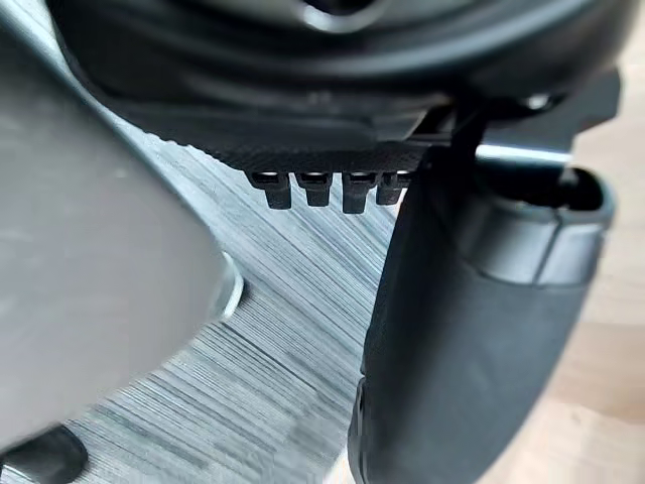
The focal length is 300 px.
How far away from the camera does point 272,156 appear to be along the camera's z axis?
0.266 feet

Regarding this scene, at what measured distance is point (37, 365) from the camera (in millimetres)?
91

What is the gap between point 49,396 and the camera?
0.332 ft

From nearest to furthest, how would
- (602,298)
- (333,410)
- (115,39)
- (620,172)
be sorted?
(115,39) < (620,172) < (602,298) < (333,410)

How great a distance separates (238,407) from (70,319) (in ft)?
1.59

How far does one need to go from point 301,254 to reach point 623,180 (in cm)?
43.9

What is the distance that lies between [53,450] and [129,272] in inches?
19.47

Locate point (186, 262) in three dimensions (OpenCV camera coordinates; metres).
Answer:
(-0.059, 0.002, 0.120)

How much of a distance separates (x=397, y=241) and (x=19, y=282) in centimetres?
9.7

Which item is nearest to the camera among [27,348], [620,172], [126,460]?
[27,348]

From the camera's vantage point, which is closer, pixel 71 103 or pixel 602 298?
pixel 71 103

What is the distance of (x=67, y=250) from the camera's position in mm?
82

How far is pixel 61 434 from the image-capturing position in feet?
1.33

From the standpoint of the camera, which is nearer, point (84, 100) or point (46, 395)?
point (84, 100)

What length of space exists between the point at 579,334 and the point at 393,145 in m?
0.51

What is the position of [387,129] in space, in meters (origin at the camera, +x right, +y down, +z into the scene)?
(0.009, -0.023, 0.055)

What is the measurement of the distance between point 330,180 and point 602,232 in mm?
105

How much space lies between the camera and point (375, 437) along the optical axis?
67mm

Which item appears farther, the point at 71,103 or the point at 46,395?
the point at 46,395

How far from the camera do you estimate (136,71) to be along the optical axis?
1.81 inches

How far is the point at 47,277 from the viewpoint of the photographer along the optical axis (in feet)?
0.27

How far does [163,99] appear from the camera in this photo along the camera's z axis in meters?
0.05

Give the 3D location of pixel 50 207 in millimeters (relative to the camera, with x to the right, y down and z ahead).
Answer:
(-71, -12, 74)
